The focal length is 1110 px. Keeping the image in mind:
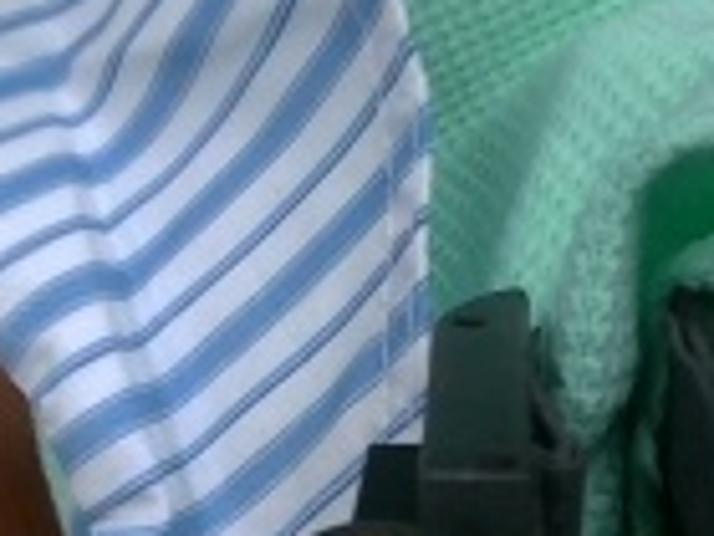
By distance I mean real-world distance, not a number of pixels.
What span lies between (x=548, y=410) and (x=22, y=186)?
3.58 inches

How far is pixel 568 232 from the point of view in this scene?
0.328 feet

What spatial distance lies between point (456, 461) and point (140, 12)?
91mm

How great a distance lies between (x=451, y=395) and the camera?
0.084 m

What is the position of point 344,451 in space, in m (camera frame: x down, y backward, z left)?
(0.021, -0.124, 0.001)

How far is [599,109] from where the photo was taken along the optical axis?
0.104 metres

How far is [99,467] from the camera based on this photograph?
0.129m

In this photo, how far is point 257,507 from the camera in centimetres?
12.6

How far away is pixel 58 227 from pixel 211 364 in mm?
29

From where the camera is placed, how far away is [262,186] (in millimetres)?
134

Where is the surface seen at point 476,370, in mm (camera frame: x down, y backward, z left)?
(8, -88, -10)

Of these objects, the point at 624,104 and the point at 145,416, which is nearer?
the point at 624,104

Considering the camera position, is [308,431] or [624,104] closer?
[624,104]

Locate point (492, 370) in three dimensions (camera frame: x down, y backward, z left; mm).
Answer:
(8, -87, -11)

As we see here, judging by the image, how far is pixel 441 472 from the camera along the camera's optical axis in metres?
0.074

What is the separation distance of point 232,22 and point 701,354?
7.2 centimetres

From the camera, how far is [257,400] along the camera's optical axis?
130 millimetres

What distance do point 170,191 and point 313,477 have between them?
0.138 ft

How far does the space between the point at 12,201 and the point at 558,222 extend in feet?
0.259

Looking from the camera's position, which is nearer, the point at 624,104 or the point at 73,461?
the point at 624,104

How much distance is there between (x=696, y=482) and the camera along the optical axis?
8.3 centimetres
